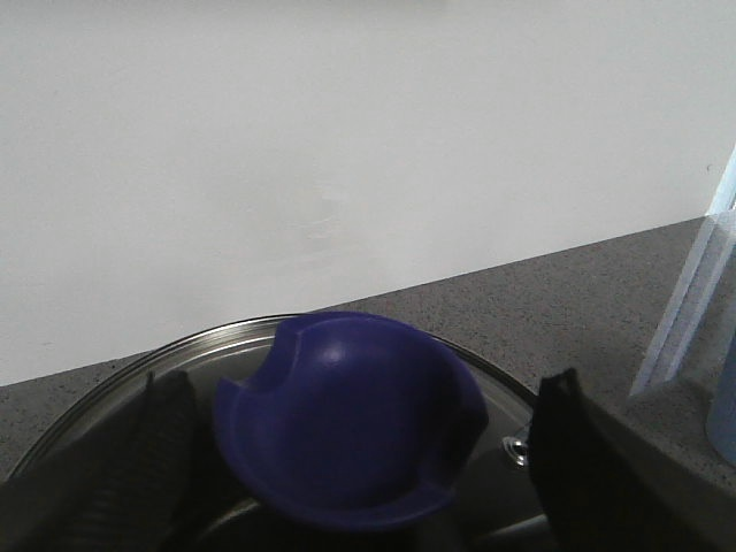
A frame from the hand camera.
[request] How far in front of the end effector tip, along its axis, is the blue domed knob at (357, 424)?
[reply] The blue domed knob at (357, 424): 1.4 cm.
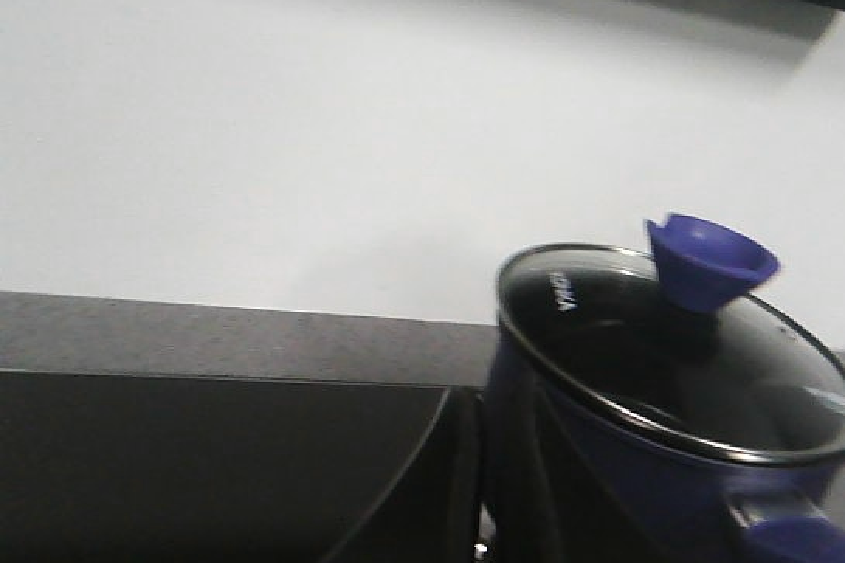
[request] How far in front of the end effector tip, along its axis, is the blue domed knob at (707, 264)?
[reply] The blue domed knob at (707, 264): 17.9 cm.
